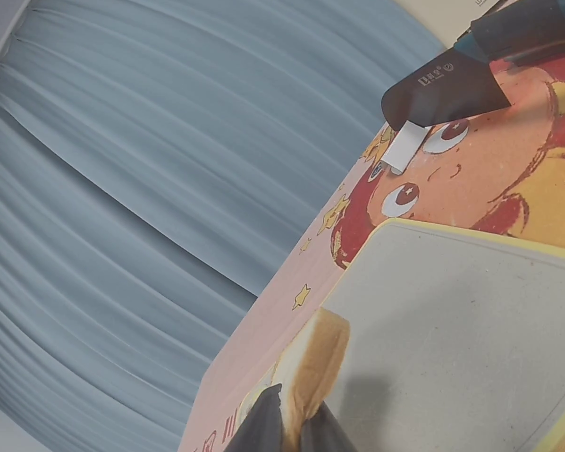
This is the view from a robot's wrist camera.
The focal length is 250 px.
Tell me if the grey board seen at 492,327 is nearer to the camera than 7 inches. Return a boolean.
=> True
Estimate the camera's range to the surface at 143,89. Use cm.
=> ~90.8 centimeters.
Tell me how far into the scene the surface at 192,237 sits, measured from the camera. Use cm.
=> ~97.9 centimeters.
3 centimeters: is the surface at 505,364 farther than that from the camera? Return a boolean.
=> True
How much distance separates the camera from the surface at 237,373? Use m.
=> ~0.322 meters.
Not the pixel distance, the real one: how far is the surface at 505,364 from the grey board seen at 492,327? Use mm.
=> ~16 millimeters.
